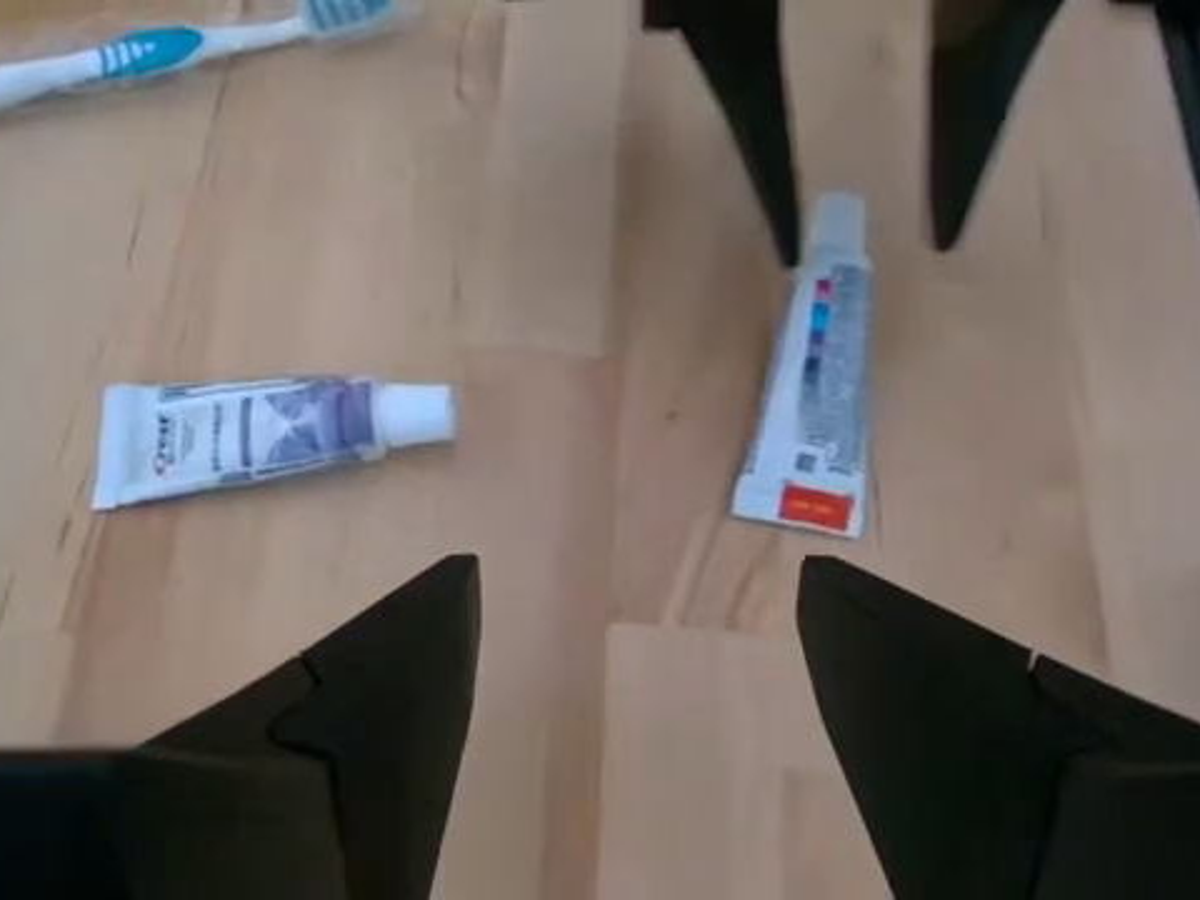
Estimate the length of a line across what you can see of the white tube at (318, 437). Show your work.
Real size ~ 9.9 cm
Endpoints: (98, 448), (453, 431)
Size in the image = sqrt((453 - 98)**2 + (448 - 431)**2) = 355 px
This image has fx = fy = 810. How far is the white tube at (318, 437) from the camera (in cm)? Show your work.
Distance from the camera = focal length * real size / size in the image = 810 * 9.9 / 355 = 22.6 cm
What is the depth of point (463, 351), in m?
0.241
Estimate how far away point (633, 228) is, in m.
0.258
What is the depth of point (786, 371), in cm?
22.9
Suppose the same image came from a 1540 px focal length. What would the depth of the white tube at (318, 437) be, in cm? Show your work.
Distance from the camera = focal length * real size / size in the image = 1540 * 9.9 / 355 = 42.9 cm
